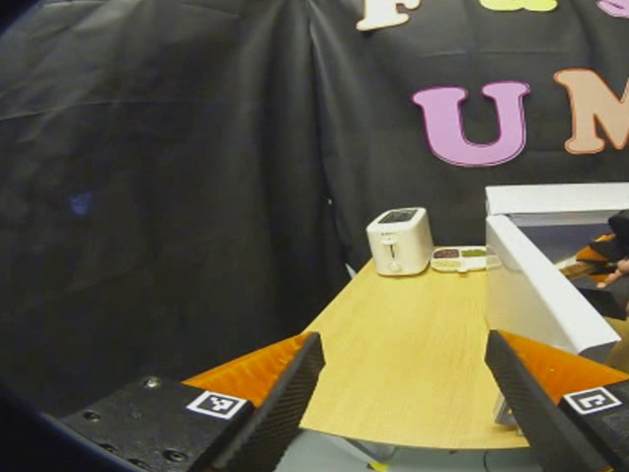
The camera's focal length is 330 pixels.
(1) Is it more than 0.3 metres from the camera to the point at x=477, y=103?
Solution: yes
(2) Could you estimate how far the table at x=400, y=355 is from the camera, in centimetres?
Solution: 50.4 centimetres from the camera.
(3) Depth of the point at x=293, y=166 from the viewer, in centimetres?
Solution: 87.7 centimetres or so.
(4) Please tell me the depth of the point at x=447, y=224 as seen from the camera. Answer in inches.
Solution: That's 34.4 inches.
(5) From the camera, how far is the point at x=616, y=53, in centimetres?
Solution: Depth: 43.7 centimetres.
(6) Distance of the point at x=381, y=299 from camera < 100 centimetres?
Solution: yes
